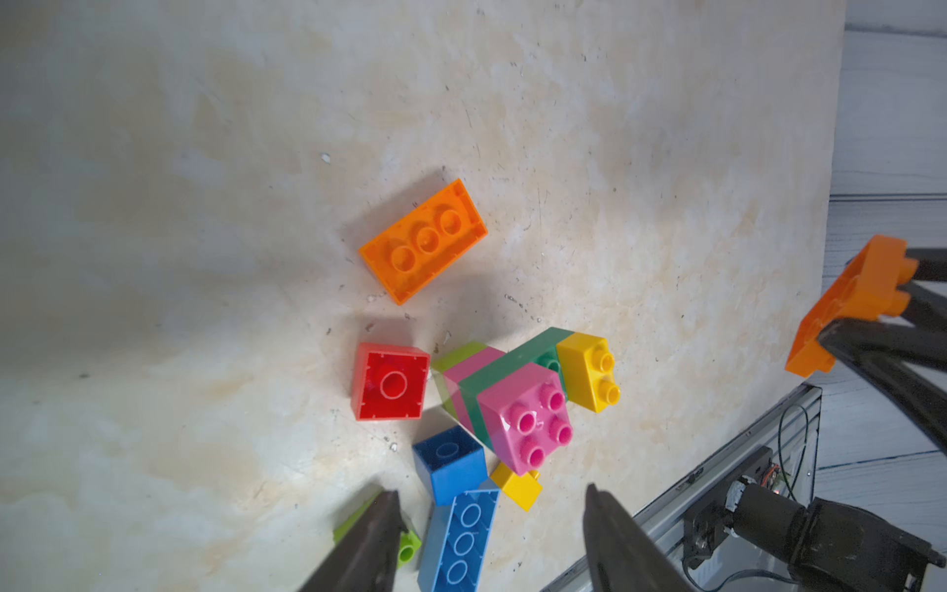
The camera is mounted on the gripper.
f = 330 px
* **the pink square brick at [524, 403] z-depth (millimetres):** 134
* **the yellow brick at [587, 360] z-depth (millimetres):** 152
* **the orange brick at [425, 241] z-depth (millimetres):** 172
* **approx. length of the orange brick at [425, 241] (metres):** 0.063
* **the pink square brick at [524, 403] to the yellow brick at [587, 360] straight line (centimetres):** 3.9
